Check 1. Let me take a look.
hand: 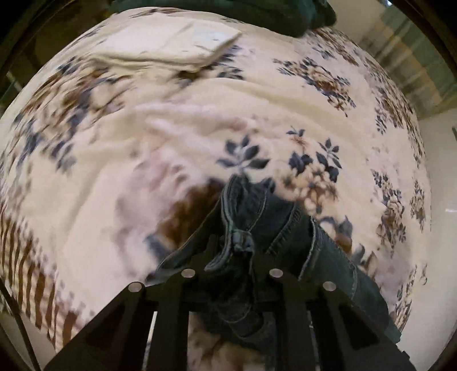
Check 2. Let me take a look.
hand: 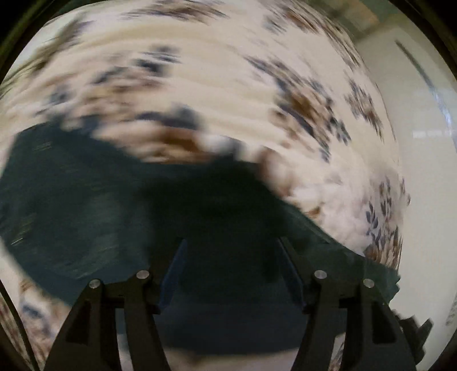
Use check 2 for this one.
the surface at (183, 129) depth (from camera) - 16.1 centimetres
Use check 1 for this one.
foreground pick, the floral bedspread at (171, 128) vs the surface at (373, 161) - the floral bedspread at (171, 128)
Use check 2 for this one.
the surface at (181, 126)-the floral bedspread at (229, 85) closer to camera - the surface at (181, 126)
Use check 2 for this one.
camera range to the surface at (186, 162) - 15.9 centimetres
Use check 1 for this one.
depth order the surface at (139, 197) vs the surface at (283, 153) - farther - the surface at (283, 153)
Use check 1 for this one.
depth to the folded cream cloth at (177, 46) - 20.3 centimetres
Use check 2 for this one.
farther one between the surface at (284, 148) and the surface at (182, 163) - the surface at (284, 148)
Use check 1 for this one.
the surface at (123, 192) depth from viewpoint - 17.2 centimetres
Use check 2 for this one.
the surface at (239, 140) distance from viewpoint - 18.2 centimetres
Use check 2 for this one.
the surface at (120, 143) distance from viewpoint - 13.7 centimetres
